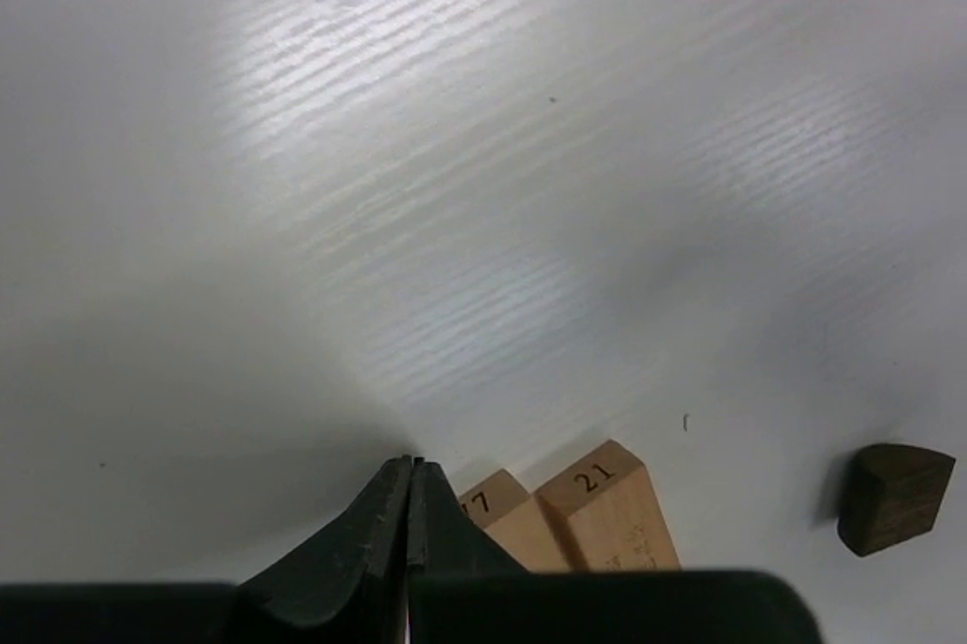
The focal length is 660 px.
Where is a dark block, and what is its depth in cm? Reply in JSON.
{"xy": [894, 486], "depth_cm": 20.5}
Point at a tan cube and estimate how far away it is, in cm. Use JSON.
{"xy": [602, 503], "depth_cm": 16.1}
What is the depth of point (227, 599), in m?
0.034
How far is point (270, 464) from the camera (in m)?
0.139
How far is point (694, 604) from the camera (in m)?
0.033
